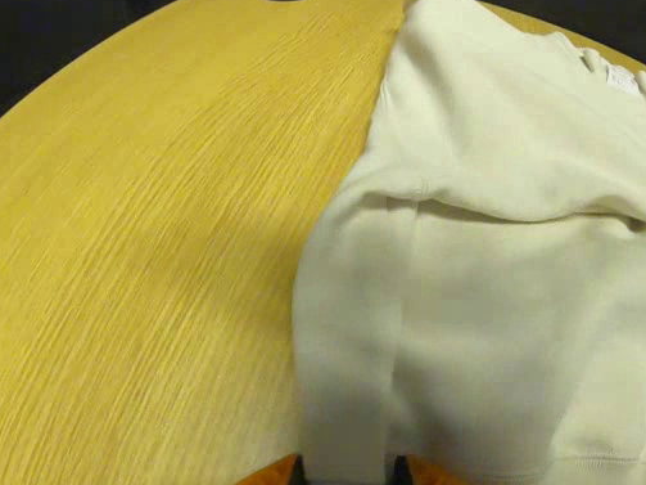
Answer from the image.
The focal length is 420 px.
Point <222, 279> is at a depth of 0.173 m.
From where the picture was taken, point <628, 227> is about 0.180 m away.
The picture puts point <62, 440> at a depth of 0.127 m.
